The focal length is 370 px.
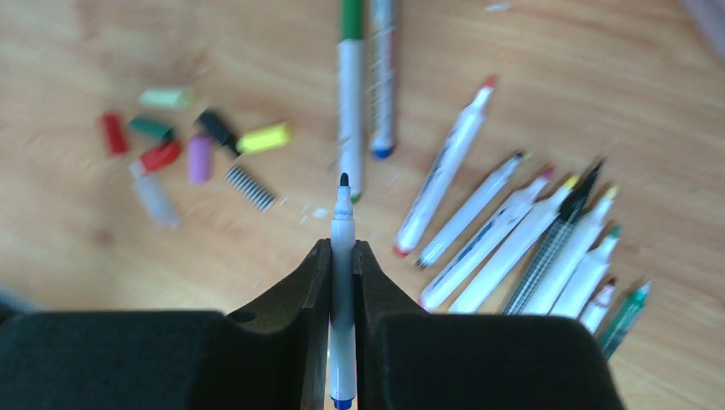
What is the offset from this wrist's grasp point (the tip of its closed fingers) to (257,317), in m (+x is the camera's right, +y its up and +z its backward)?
(-0.014, -0.004, 0.075)

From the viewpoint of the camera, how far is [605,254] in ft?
0.630

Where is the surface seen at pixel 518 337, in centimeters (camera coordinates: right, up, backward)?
(1.4, -1.2, -3.2)

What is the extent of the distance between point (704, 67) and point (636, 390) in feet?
0.584

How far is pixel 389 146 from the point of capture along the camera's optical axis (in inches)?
8.15

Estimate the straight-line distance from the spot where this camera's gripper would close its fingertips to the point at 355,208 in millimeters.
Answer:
85

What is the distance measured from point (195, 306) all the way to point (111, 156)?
0.132 meters

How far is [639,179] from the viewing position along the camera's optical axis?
184 mm

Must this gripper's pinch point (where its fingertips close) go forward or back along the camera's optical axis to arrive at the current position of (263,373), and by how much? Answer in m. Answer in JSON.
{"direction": "back", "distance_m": 0.098}

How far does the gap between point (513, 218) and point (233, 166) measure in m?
0.180

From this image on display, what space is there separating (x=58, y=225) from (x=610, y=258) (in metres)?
0.414

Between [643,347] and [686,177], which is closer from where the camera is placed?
[686,177]

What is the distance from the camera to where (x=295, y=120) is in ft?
0.748

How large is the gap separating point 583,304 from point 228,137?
0.759 ft

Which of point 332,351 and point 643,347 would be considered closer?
point 332,351

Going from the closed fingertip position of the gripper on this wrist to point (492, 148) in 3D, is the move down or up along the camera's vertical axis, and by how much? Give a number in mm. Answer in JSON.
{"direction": "up", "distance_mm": 49}

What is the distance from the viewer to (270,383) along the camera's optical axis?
5.5 centimetres

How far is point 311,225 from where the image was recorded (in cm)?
24.4

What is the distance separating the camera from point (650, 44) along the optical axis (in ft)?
0.553

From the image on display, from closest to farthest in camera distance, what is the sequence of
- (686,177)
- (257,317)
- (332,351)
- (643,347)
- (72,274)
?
1. (257,317)
2. (332,351)
3. (686,177)
4. (643,347)
5. (72,274)

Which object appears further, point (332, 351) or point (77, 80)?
point (77, 80)

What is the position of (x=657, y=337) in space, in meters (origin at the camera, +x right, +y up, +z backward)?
(0.166, -0.075, -0.202)

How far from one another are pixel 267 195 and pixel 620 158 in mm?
201

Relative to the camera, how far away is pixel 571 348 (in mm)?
31

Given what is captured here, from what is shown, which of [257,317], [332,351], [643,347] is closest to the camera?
[257,317]

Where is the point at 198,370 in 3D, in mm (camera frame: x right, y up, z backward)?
(-16, -17, -36)

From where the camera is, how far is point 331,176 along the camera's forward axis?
0.231 metres
